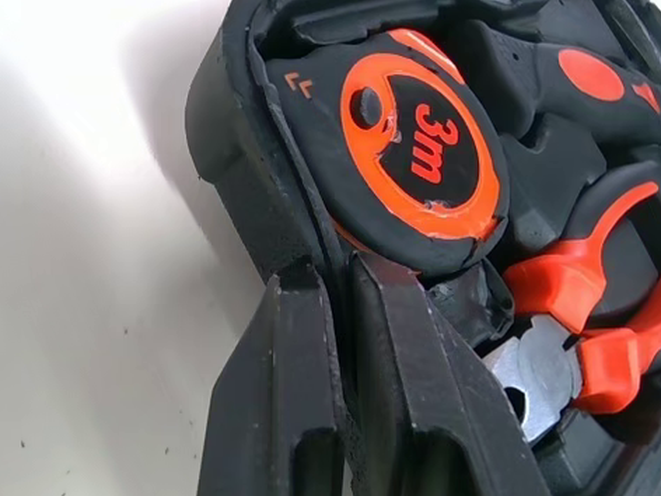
Relative to the camera, pixel (x=464, y=293) sits at a depth of 117 mm.
From the camera, pixel (x=597, y=58) is more distant than the round orange-black tape measure at pixel (x=408, y=146) by 57 mm.
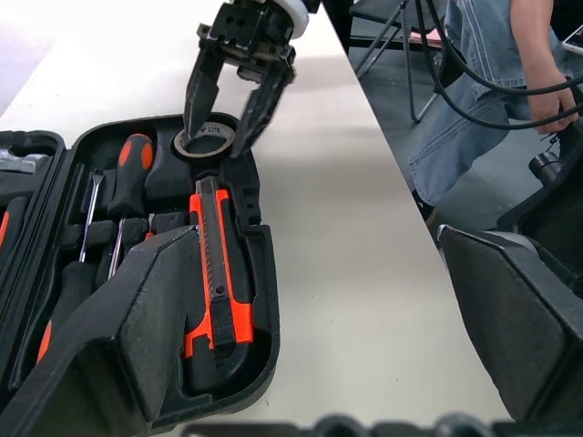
Relative to the camera, pixel (x=39, y=295) sits at a depth of 207 mm.
From the camera, the dark tape roll at pixel (x=207, y=141) is more distant than the orange-black utility knife at pixel (x=218, y=273) by 82 mm.
